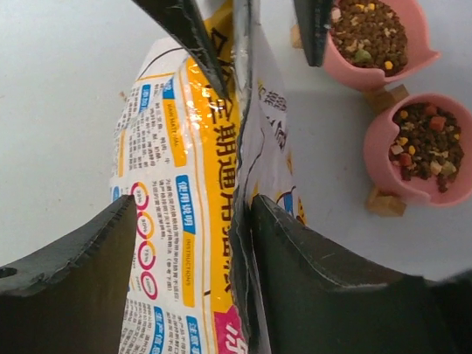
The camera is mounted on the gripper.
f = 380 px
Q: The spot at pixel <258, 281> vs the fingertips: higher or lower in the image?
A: lower
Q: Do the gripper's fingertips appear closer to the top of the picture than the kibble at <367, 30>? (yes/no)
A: no
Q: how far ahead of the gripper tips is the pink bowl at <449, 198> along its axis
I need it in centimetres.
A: 14.6
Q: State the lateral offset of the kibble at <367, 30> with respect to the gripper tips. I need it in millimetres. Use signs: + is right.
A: 201
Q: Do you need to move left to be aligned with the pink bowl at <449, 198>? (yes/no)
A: no
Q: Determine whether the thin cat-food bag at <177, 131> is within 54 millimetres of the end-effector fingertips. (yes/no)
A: no
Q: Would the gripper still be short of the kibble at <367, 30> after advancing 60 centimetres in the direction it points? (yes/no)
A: no
